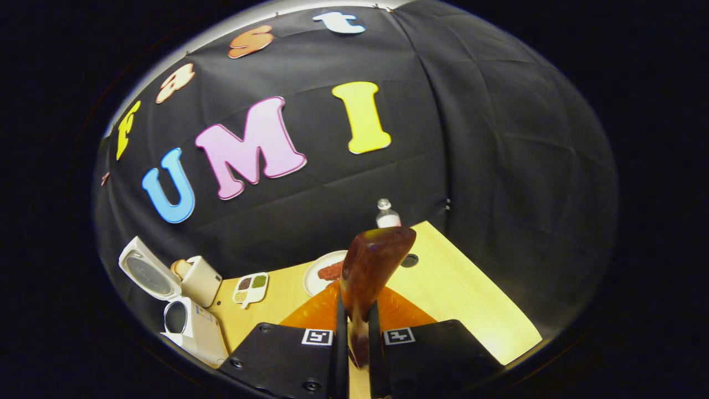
What distance separates the wooden spoon at pixel (370, 271) from the camera? (in meters) The wooden spoon at pixel (370, 271) has a depth from the camera of 0.078 m.
What distance separates point (253, 177) from the camera? (in meters) Point (253, 177) has a depth from the camera of 0.523 m.
What distance separates point (467, 177) from the camera? (in meters) Point (467, 177) has a depth from the camera of 0.668 m.
What distance separates point (312, 173) from the camera? (in meters) Point (312, 173) has a depth from the camera of 0.585 m.
What distance separates point (402, 282) from the camera? (in meters) Point (402, 282) has a depth from the camera of 0.400 m.
What distance separates point (295, 114) from the camera? (in meters) Point (295, 114) has a depth from the camera of 0.492 m.
closest to cam between point (456, 255) and point (449, 126)? Checking point (456, 255) against point (449, 126), the one with less depth is point (456, 255).
